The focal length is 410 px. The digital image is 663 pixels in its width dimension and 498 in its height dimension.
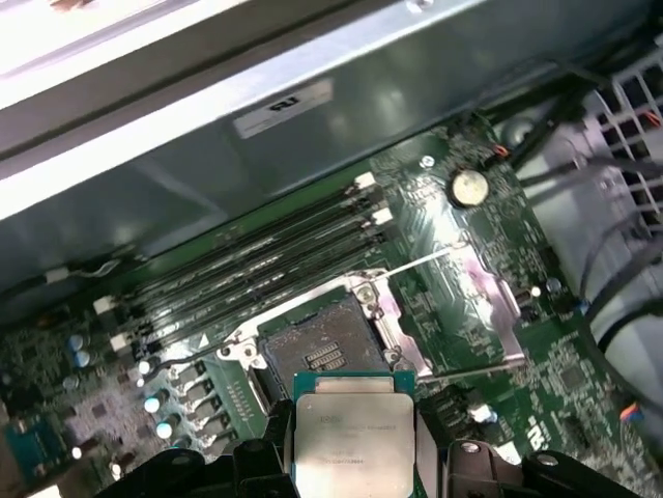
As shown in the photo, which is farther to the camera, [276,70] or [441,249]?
[441,249]

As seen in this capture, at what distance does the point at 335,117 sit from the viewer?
149mm

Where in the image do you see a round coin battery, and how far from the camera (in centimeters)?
(468,187), 23.0 centimeters

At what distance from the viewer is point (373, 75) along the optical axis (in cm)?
12.5

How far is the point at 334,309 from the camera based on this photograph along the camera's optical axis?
226mm

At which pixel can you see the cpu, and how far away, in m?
(352,441), 0.148 m

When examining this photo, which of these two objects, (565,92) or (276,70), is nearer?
(276,70)

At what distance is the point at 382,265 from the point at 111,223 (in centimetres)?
13.8

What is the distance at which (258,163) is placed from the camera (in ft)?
0.523

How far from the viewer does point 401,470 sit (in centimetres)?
14.7

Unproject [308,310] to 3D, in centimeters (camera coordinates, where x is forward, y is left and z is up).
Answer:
(22.7, 1.2, -3.1)

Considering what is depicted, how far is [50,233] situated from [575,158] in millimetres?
276

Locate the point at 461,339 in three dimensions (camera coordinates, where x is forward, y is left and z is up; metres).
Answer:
(0.232, -0.074, -0.048)

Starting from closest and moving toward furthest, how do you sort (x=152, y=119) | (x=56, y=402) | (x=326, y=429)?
(x=152, y=119), (x=326, y=429), (x=56, y=402)

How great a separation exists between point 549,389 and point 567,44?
0.183 meters

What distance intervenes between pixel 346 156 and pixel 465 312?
0.362 feet

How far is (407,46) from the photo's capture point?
92mm

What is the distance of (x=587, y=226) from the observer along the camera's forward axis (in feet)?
0.827

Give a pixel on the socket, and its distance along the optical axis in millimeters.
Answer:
[322,348], 226 millimeters

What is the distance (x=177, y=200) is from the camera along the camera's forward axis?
0.517ft
